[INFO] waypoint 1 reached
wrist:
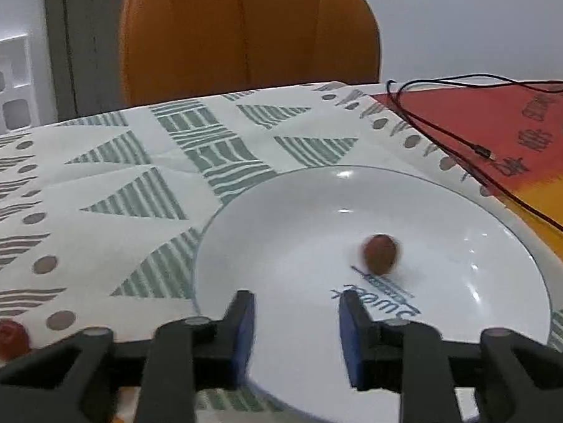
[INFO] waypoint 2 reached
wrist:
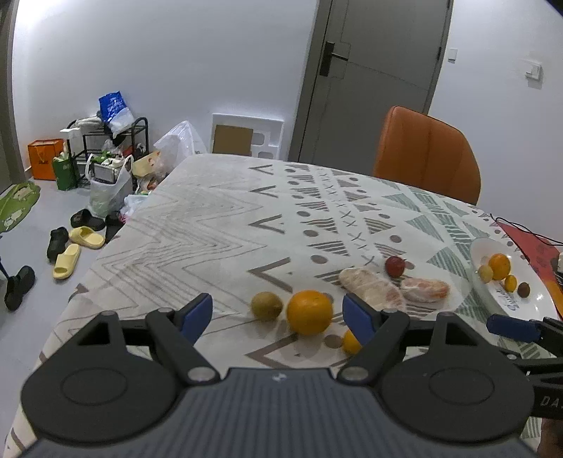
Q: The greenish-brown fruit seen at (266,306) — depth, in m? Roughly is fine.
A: 0.20
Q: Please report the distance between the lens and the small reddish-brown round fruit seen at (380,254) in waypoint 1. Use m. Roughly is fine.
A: 0.28
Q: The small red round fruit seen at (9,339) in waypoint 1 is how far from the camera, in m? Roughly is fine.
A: 0.21
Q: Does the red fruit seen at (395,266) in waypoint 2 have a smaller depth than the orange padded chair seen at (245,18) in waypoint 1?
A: Yes
